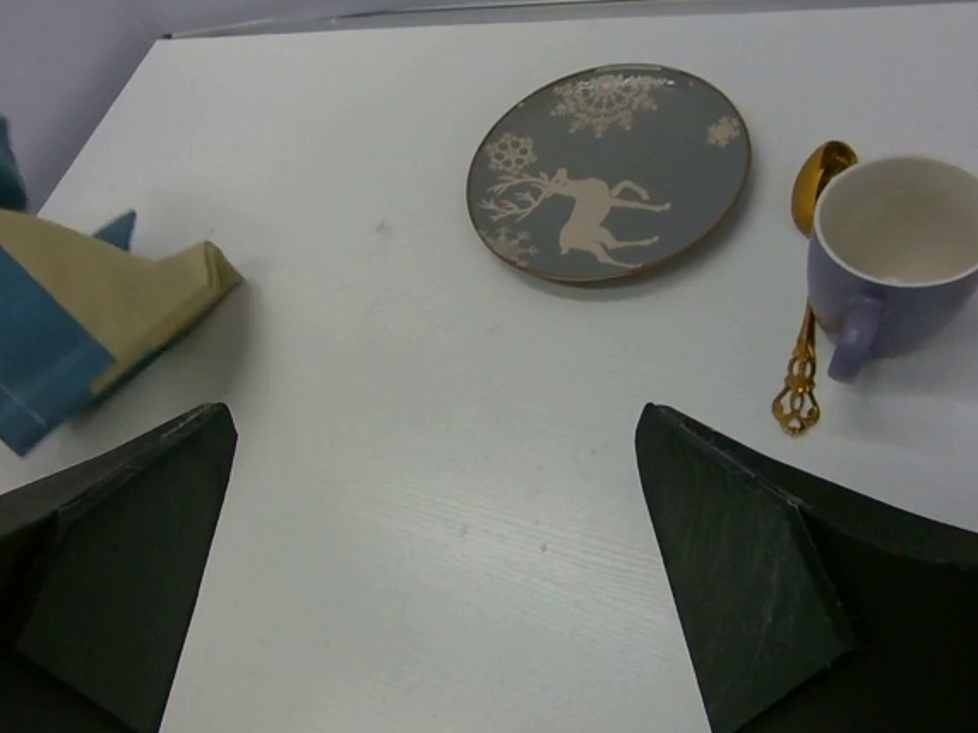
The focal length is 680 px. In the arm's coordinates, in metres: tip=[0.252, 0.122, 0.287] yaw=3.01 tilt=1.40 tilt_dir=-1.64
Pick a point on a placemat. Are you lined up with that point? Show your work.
Placemat: pixel (35, 314)
Where the gripper would land if it went straight down: (611, 599)
Error right in the image: about -0.313 m
Error up in the image: about 0.158 m
Image right, in the arm's axes = (cos(yaw), sin(yaw)) = (cos(3.01), sin(3.01)) = (-0.991, 0.131)
Image up, in the arm's axes = (-sin(yaw), cos(yaw)) = (-0.131, -0.991)
Move = error right * image right + error up * image up = -0.313 * (-0.991, 0.131) + 0.158 * (-0.131, -0.991) = (0.289, -0.198) m
New position = tip + move = (0.252, 0.122) + (0.289, -0.198) = (0.541, -0.076) m
Length of the move = sqrt(0.289^2 + (-0.198)^2) = 0.350 m
Lined up (within 0.02 m)? 0.350 >= 0.02, so no
